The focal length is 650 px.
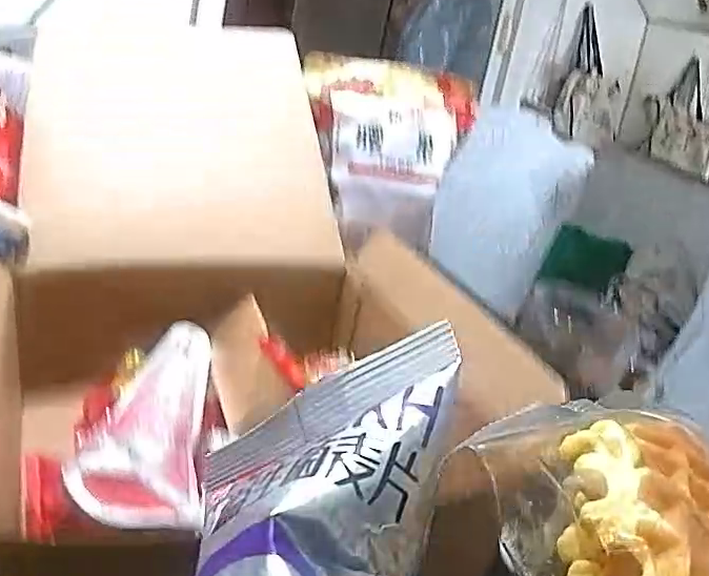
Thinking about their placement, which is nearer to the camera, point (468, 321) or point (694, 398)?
point (468, 321)

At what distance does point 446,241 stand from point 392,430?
2.621 ft

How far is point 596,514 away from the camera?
0.103 metres

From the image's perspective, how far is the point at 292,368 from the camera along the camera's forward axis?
33.6cm

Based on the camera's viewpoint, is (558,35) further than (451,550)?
Yes

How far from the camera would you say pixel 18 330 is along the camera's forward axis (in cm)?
38.5

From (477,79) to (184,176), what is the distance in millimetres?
1878

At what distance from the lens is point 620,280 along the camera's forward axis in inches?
84.91

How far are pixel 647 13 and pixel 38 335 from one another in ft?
8.163

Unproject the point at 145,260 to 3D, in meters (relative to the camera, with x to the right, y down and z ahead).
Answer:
(-0.136, -0.023, 0.412)

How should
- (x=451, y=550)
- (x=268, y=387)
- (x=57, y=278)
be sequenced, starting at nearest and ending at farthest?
(x=451, y=550) → (x=268, y=387) → (x=57, y=278)

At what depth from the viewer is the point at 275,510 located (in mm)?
86

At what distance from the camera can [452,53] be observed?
7.224 ft

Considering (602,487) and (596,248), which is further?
(596,248)

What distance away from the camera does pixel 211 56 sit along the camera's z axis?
529 millimetres

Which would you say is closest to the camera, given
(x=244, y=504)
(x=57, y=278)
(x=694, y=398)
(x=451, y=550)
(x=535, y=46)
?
(x=244, y=504)

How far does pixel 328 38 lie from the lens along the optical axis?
353.3 cm

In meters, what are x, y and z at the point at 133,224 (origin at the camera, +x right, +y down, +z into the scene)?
(-0.147, -0.048, 0.420)

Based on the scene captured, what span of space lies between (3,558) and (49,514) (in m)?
0.090

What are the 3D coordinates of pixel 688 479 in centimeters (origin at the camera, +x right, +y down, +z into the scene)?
(6.8, 3.5, 11.3)

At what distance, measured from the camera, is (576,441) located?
0.391 ft

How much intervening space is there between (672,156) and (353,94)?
2261 millimetres
